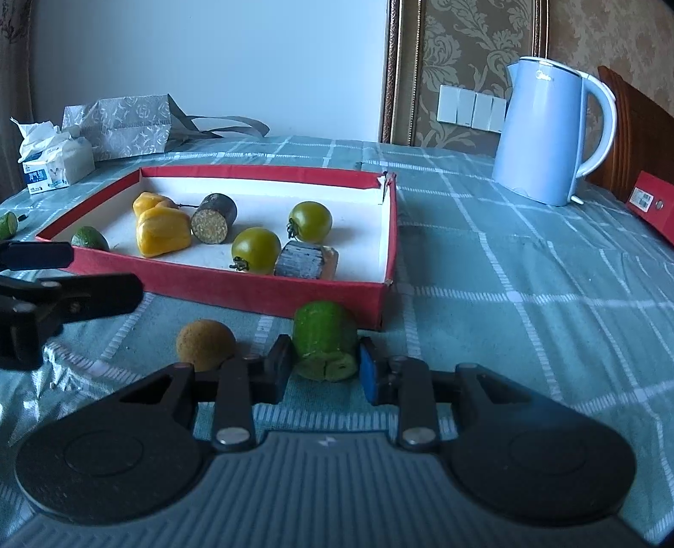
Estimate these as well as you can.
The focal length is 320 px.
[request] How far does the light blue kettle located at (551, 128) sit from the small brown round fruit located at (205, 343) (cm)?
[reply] 51.8 cm
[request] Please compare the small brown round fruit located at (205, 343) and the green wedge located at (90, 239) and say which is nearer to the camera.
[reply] the small brown round fruit
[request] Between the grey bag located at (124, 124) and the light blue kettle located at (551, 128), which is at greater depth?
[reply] the grey bag
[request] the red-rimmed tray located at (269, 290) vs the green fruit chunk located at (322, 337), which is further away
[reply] the red-rimmed tray
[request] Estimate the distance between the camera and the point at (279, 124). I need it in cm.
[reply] 71.5 cm
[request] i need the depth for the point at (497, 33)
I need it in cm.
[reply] 50.7 cm
